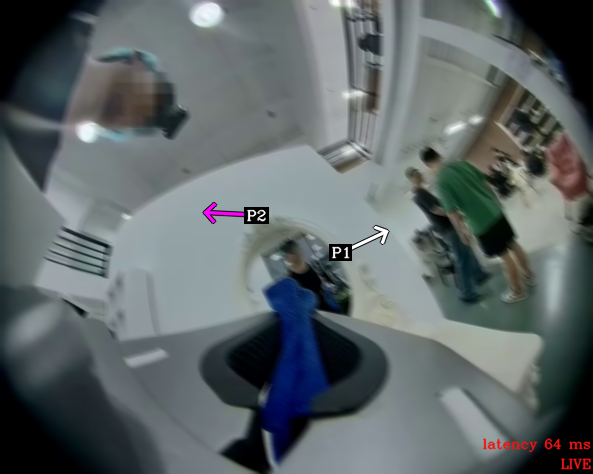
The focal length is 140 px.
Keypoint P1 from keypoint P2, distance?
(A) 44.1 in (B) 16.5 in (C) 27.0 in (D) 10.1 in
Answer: (A)
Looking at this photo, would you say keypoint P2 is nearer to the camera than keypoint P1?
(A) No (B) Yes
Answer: (A)
